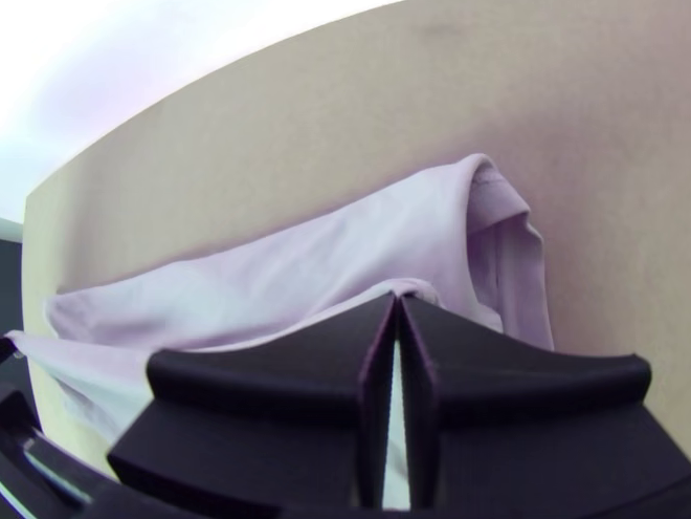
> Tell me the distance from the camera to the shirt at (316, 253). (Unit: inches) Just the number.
8.2
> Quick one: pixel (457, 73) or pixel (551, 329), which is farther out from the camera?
pixel (457, 73)
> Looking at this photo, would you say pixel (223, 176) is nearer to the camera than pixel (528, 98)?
no
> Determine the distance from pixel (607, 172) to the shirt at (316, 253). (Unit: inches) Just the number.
6.9
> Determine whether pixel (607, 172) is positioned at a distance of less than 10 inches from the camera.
yes
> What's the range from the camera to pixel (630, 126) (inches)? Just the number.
5.9
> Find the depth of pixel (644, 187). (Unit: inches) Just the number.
5.8
